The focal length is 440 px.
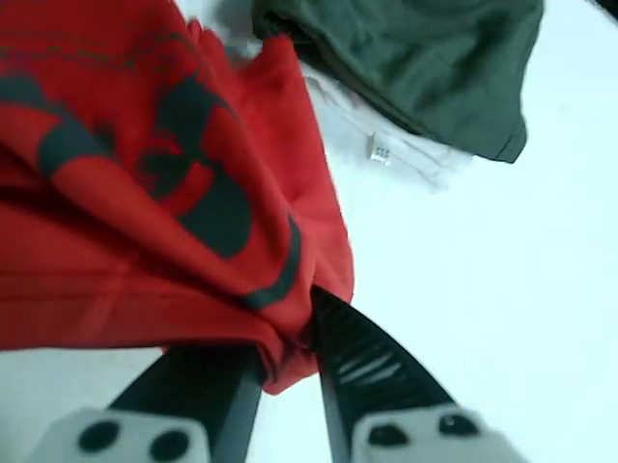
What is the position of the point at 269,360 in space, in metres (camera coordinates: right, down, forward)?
(-0.009, 0.036, 0.117)

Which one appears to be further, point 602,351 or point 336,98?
point 602,351

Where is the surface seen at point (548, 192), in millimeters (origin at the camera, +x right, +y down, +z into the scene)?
(192, -26, 344)

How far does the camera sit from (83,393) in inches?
7.34

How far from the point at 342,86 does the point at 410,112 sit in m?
0.04

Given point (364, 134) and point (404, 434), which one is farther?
point (364, 134)

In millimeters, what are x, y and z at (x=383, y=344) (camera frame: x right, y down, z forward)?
(19, 28, 104)

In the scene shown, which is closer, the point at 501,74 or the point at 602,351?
the point at 501,74

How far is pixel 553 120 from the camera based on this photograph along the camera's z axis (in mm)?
363

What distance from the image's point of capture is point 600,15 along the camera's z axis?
0.43m

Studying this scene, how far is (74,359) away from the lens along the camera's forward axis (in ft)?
0.61

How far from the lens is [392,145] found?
277 mm

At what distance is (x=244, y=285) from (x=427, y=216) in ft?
0.65

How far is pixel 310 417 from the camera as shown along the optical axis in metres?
0.23

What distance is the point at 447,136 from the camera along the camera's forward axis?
25.3 centimetres

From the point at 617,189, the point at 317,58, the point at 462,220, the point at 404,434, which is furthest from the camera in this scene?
the point at 617,189

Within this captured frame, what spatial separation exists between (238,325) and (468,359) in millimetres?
218

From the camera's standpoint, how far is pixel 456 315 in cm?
28.3

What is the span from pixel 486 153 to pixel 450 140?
2.8 cm

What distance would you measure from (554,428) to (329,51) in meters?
0.29

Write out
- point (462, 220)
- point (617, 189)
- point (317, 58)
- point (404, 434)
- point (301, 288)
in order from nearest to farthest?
point (404, 434) < point (301, 288) < point (317, 58) < point (462, 220) < point (617, 189)

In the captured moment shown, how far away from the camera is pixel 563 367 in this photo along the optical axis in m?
0.32

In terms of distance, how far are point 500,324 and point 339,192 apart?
14.7 centimetres
